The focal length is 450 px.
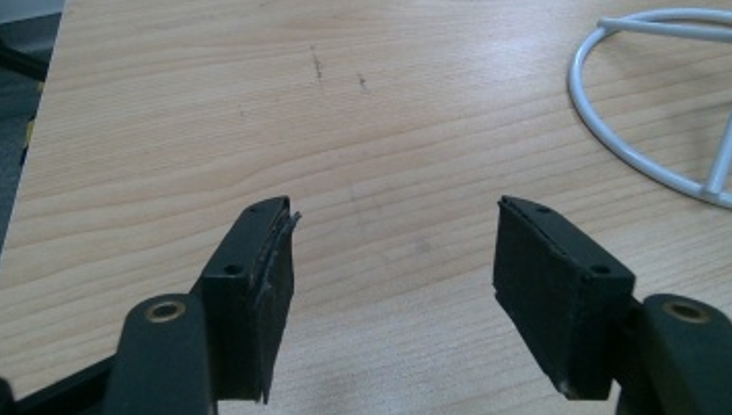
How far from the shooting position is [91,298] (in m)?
0.166

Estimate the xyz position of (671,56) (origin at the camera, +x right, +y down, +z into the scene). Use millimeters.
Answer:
(157, -78, 235)

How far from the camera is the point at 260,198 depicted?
7.50 inches

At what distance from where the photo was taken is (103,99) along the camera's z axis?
9.12 inches

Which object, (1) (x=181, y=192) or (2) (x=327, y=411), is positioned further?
(1) (x=181, y=192)

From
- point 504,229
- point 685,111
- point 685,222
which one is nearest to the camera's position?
point 504,229

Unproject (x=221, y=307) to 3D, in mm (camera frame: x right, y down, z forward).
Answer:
(-23, 16, 70)

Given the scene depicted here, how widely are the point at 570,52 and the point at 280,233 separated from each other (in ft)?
0.701

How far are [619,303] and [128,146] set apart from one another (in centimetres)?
21.3

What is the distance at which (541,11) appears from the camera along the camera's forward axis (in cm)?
26.3

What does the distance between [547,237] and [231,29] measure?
241mm

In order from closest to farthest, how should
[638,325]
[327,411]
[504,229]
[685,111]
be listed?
[638,325] < [504,229] < [327,411] < [685,111]

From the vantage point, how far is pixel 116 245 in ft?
0.587

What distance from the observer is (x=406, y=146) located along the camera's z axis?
204 millimetres

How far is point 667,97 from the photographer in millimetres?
218

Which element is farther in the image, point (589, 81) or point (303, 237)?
point (589, 81)

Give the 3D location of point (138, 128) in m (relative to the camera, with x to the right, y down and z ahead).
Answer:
(-0.114, -0.040, 0.218)

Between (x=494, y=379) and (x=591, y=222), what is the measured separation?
0.076m

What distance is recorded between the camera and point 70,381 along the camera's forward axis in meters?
0.062

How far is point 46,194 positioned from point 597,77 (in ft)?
0.888

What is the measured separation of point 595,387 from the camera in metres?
0.078

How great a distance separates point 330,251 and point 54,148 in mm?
151

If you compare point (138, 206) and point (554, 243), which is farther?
point (138, 206)
